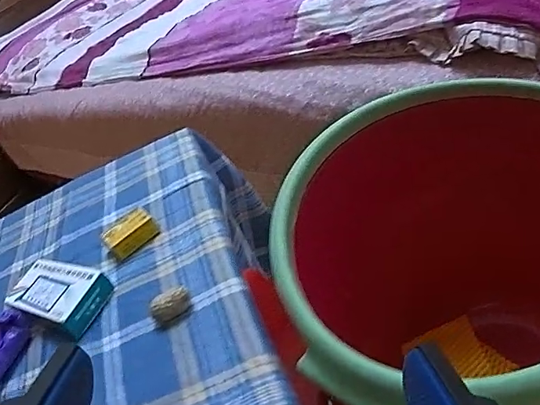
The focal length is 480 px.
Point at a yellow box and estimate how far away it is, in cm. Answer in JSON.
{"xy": [136, 228], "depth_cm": 36.7}
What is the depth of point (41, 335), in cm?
33.2
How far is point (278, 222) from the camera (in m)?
0.288
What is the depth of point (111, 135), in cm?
114.1
